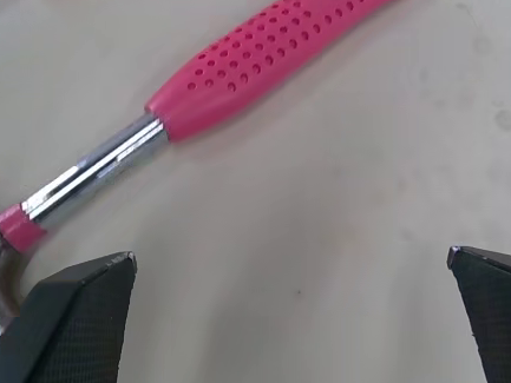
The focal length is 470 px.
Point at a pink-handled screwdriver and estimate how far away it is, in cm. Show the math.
Pixel: (237, 70)
Opposite edges: (190, 60), (229, 116)
Span in the image = sqrt((229 - 190)**2 + (116 - 60)**2) = 68 px
Real span ~ 2.0 cm
Distance = focal length * real span / span in the image = 470 * 2.0 / 68 = 13.8 cm
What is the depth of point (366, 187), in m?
0.141
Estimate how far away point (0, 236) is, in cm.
12.2
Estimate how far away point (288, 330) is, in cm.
12.7
